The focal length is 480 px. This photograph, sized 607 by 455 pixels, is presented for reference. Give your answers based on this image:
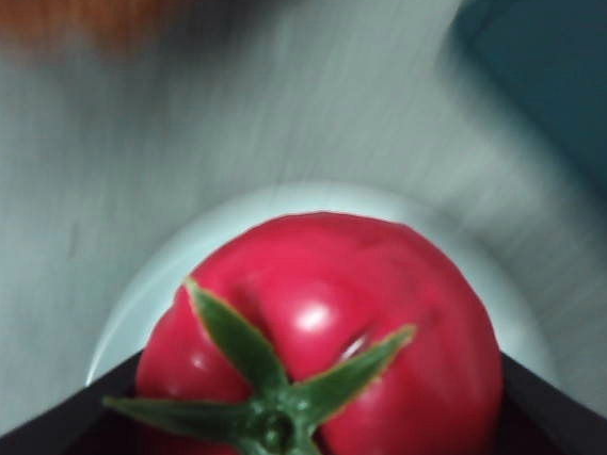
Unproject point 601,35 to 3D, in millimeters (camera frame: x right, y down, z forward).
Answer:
(128, -83, 205)

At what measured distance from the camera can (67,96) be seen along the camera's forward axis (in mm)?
241

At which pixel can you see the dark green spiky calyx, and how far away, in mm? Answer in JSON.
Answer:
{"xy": [269, 404], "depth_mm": 81}

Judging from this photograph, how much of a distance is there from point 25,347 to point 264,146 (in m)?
0.144

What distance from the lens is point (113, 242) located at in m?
0.226

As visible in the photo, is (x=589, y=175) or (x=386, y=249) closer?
(x=386, y=249)

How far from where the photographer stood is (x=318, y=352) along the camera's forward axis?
80 mm

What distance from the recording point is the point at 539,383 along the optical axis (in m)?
0.092

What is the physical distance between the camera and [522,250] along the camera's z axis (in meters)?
0.201

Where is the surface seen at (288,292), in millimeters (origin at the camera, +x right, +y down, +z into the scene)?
(-3, 11, 83)

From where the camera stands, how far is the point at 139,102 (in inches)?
9.28

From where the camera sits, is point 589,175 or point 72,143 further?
point 72,143

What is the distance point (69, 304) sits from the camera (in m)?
0.224

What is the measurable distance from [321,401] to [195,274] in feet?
0.119

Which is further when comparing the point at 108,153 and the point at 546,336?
the point at 108,153

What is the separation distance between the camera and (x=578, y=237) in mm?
198

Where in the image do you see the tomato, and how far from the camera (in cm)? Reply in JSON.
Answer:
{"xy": [321, 348], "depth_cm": 8.0}

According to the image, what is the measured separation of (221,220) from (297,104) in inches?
2.61

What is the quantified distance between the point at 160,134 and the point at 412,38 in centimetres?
12.6
